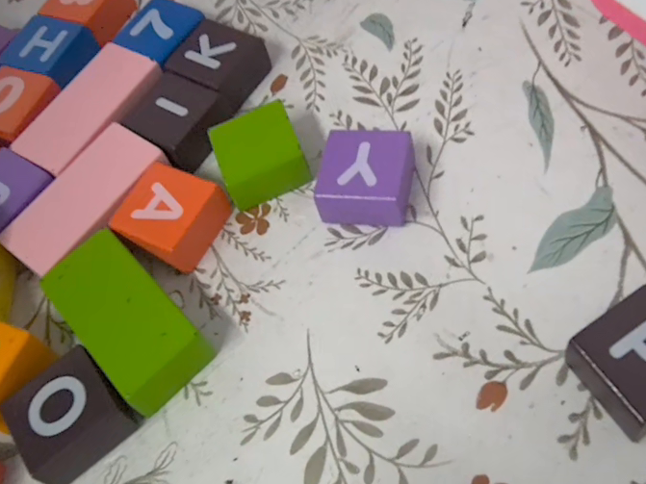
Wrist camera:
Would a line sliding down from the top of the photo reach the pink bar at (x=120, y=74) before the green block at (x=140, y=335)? yes
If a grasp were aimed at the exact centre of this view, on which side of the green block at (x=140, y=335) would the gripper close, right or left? right
